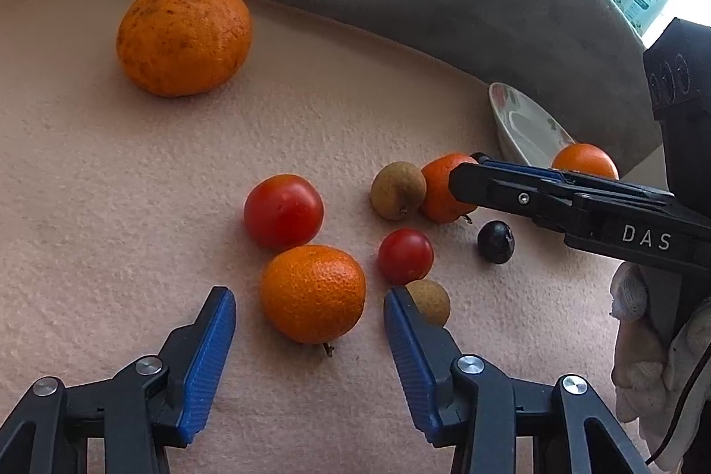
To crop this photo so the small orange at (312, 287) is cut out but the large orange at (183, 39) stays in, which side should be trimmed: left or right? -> right
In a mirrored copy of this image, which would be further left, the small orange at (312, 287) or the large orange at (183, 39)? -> the small orange
